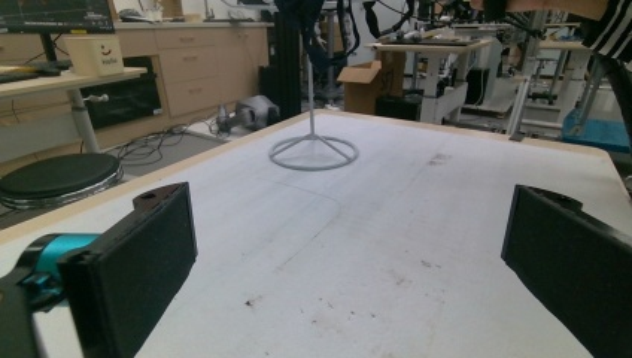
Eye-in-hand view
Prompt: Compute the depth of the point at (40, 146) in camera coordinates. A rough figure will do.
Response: 160 cm.

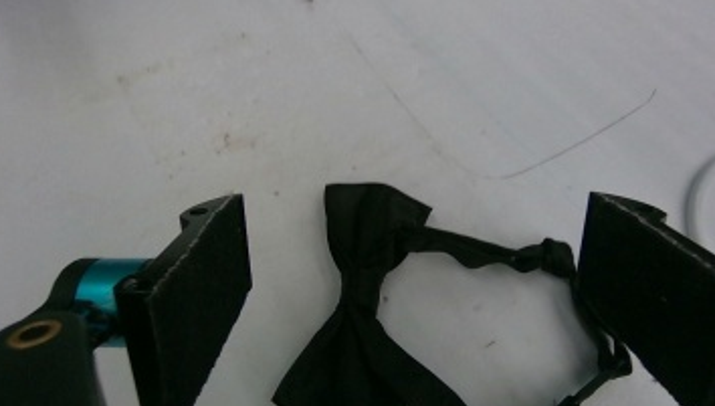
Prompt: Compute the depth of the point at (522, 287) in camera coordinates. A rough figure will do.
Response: 18 cm.

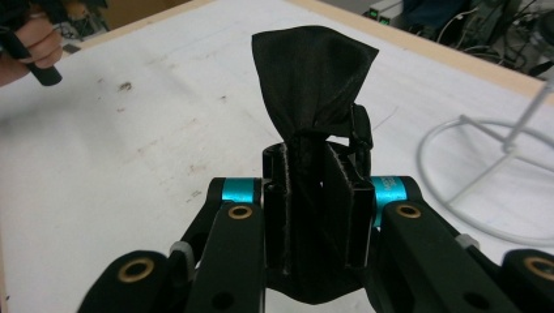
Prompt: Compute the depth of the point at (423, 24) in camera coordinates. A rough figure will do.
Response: 143 cm.

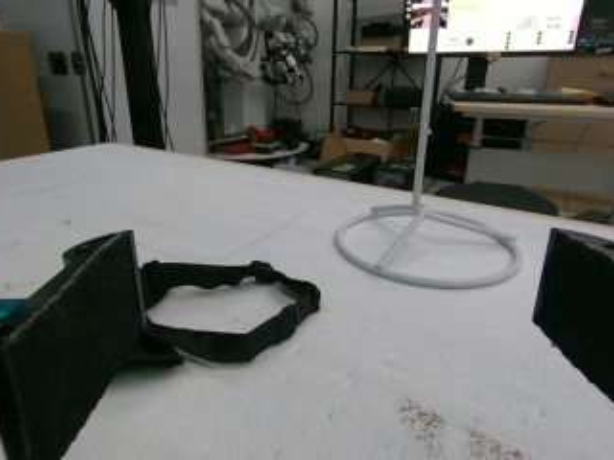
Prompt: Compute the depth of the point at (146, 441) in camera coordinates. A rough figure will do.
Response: 16 cm.

